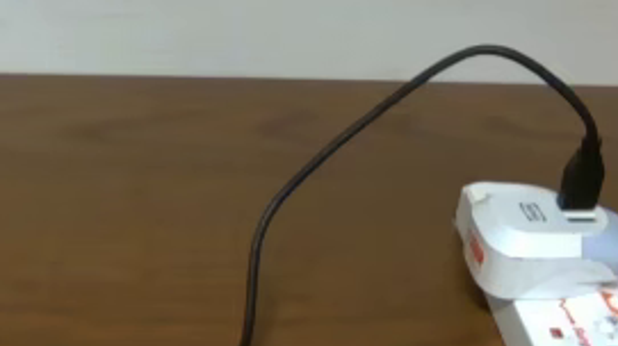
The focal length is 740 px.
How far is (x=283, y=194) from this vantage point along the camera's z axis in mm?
434

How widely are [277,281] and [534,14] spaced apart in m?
0.335

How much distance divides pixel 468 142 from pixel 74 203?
0.893 ft

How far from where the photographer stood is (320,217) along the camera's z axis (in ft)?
1.442

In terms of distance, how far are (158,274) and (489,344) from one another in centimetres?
16.9

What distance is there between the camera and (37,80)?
23.44 inches

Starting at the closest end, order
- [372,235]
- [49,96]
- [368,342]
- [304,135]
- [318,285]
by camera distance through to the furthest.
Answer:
1. [368,342]
2. [318,285]
3. [372,235]
4. [304,135]
5. [49,96]

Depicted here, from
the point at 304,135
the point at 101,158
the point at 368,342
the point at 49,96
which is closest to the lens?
the point at 368,342

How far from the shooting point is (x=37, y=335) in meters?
0.338

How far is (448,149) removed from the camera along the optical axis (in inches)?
20.56

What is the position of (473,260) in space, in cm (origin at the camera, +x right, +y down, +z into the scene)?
(7.7, 4.2, 36.1)

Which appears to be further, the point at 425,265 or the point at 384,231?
the point at 384,231

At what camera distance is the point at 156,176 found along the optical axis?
47.2cm

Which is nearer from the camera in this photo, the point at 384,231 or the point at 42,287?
the point at 42,287

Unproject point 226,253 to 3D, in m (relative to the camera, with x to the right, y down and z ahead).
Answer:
(-0.046, 0.044, 0.402)

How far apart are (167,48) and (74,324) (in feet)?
0.988

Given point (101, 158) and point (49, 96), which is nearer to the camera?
point (101, 158)

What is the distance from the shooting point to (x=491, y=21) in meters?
0.596

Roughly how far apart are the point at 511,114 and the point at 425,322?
0.260 m

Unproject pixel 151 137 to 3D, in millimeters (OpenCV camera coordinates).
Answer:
(-112, -25, 516)

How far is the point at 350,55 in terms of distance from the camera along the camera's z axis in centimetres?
60.4

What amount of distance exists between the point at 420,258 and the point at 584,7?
295mm

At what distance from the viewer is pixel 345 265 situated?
0.400 meters
